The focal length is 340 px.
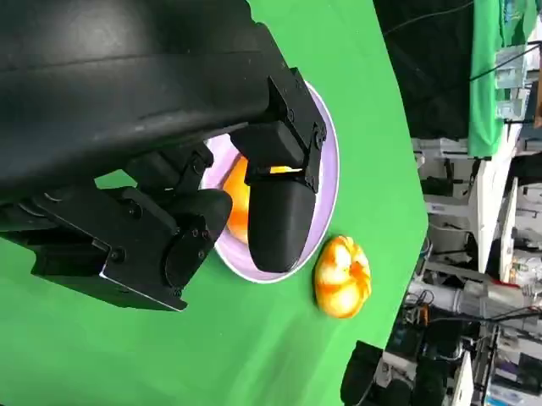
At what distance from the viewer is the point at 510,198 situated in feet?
7.567

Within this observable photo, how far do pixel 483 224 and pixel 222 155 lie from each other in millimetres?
1290

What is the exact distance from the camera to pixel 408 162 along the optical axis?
636 millimetres

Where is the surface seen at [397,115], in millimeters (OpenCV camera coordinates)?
(211, -155, 576)

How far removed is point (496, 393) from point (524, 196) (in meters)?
1.528

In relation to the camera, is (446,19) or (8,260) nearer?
(8,260)

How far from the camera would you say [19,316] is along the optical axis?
184mm

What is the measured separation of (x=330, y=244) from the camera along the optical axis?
419mm

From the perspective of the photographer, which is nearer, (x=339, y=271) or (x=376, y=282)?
(x=339, y=271)

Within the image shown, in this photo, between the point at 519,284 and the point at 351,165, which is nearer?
the point at 351,165

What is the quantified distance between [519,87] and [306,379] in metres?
0.845

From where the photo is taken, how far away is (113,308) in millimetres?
225

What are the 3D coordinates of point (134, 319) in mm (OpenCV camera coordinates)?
(-101, 83, 238)

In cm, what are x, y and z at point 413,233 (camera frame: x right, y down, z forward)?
(29.2, 6.3, 70.5)

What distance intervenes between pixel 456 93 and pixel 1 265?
94.2 centimetres

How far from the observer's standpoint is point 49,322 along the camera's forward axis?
19.6cm

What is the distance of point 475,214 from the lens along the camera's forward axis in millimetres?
1219

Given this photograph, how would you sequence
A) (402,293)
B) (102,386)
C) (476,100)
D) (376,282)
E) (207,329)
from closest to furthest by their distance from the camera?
(102,386)
(207,329)
(376,282)
(402,293)
(476,100)

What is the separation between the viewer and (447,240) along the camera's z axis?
2.895m

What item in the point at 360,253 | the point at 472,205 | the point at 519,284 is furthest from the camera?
the point at 519,284

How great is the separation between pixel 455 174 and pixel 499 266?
850 millimetres

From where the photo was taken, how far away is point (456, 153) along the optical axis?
955 mm

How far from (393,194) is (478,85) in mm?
438
